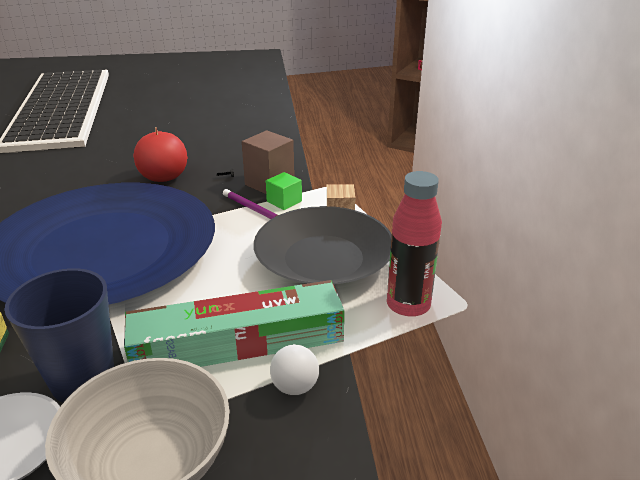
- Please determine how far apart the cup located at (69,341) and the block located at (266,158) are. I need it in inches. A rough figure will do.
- 15 inches
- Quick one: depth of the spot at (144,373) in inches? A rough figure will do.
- 19 inches
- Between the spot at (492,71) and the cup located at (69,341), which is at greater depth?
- the spot at (492,71)
